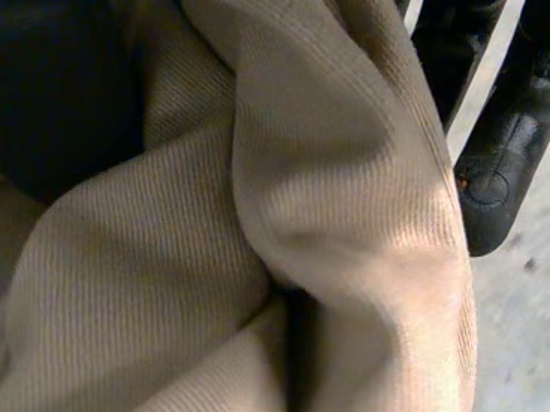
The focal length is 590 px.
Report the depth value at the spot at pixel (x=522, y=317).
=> ~17.9 inches
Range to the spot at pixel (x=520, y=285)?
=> ~17.9 inches
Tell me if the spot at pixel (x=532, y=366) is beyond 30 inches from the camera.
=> No
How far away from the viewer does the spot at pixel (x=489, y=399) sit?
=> ~18.1 inches
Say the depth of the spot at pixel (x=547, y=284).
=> ~17.7 inches
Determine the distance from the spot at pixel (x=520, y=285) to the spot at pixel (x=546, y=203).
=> ~2.6 inches
